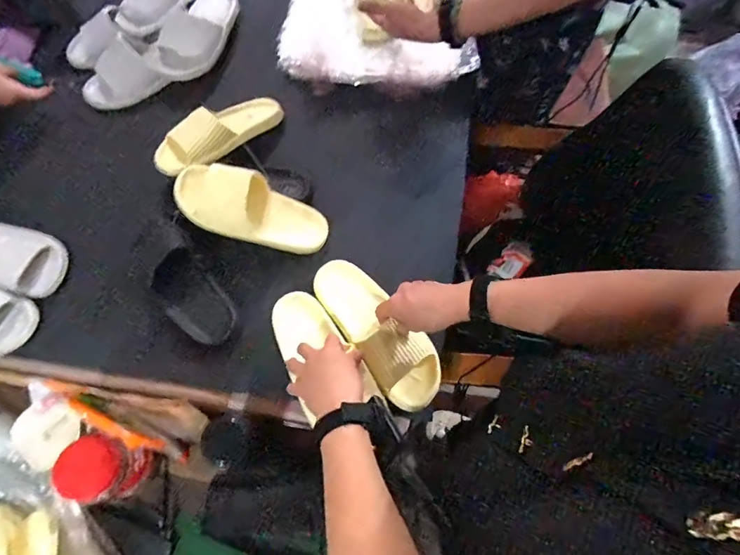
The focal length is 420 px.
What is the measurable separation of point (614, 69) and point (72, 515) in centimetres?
187.1

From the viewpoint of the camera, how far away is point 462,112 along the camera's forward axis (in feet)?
3.056

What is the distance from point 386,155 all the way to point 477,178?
0.256m

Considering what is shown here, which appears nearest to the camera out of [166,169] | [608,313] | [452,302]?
[608,313]

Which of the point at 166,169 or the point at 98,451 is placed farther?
the point at 166,169

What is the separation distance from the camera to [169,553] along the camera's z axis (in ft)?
2.217

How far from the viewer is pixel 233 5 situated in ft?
2.979

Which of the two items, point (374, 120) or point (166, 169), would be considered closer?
point (166, 169)

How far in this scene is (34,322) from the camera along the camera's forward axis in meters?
0.717

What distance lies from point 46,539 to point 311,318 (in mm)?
506

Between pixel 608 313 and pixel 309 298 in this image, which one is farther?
pixel 309 298

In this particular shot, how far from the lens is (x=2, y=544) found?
0.619 m

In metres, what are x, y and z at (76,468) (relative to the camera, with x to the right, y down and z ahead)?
(-0.433, 0.282, 0.626)

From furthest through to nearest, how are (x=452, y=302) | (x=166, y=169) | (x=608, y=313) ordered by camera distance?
(x=166, y=169), (x=452, y=302), (x=608, y=313)

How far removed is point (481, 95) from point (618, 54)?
787 millimetres

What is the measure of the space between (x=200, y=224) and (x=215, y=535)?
0.488 m

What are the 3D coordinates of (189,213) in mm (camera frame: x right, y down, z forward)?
(-289, -102, 681)

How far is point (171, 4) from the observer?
84.7 cm

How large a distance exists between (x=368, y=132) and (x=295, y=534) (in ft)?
2.566

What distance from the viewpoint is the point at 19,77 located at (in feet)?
2.575

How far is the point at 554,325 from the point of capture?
0.463m

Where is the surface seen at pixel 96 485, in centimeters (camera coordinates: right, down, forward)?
(-41.0, 31.3, 63.6)

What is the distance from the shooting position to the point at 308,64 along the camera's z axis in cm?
84.2
